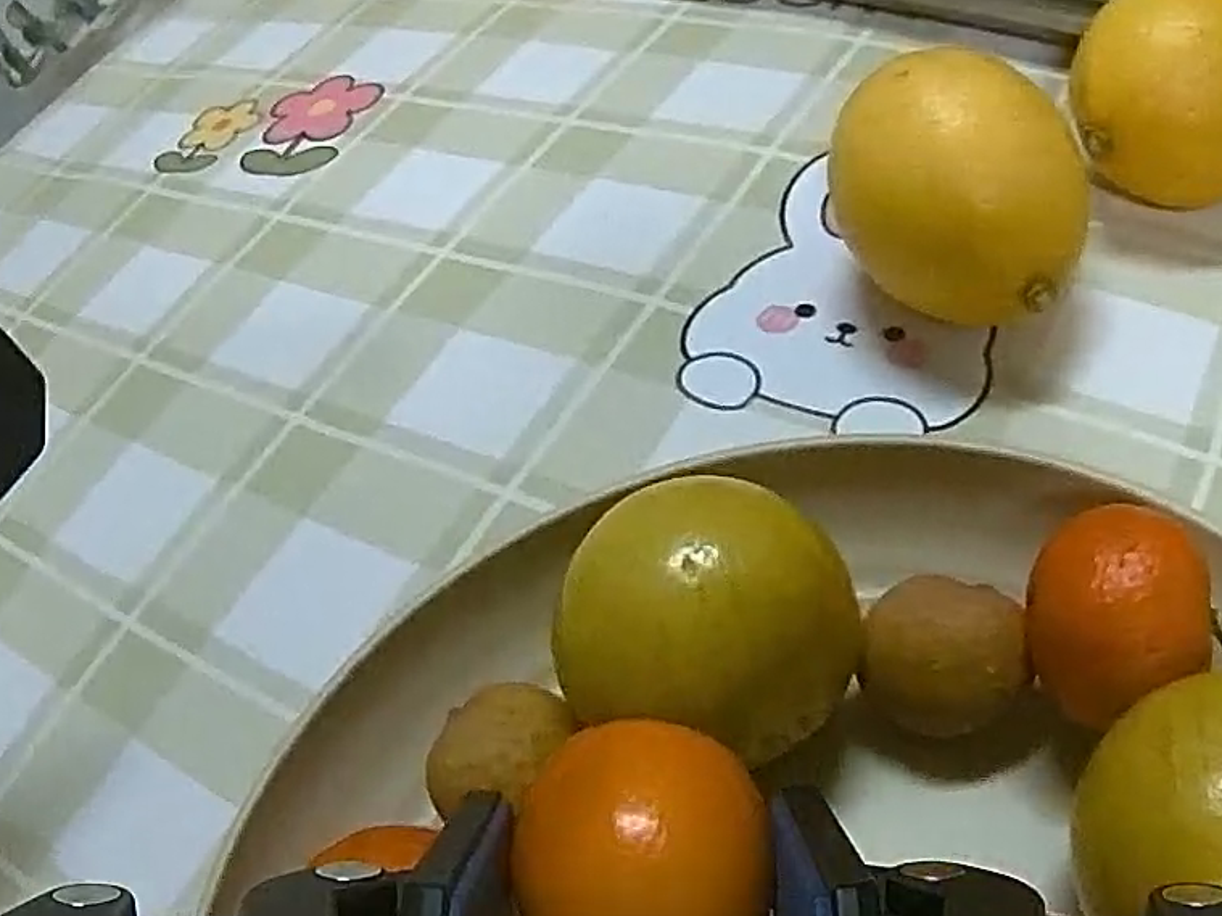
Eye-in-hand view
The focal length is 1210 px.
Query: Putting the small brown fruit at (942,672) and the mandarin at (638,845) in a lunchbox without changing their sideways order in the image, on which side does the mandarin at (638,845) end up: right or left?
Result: Left.
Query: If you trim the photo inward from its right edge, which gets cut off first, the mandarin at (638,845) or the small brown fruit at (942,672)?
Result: The small brown fruit.
